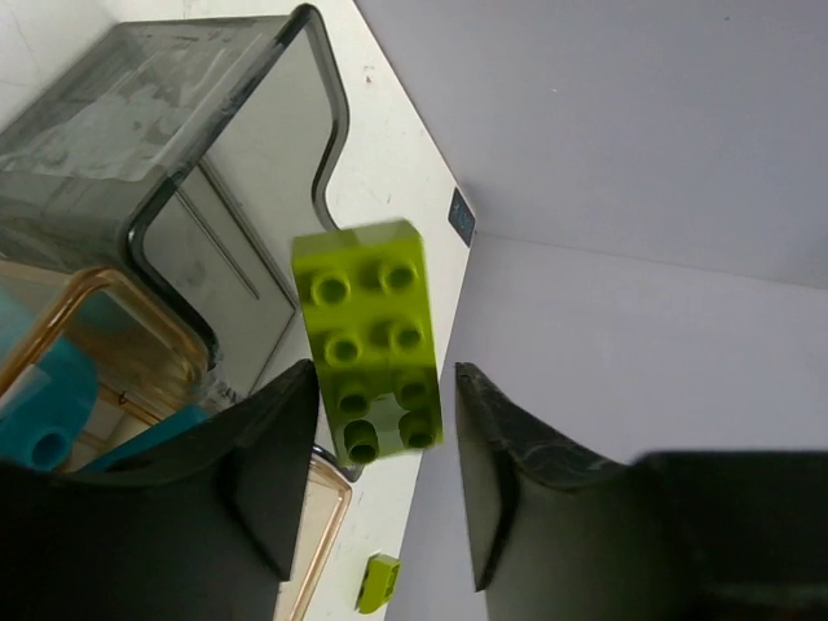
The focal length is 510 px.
Which of the long lime green lego at x=360, y=277 or the small green lego at x=383, y=568 survives longer if the picture is cropped downward from its top?
A: the small green lego
B: the long lime green lego
A

When rendering a z-buffer whose values increase with distance from the camera, which has the larger value, the small green lego at x=383, y=568 or the long lime green lego at x=360, y=277?
A: the small green lego
B: the long lime green lego
A

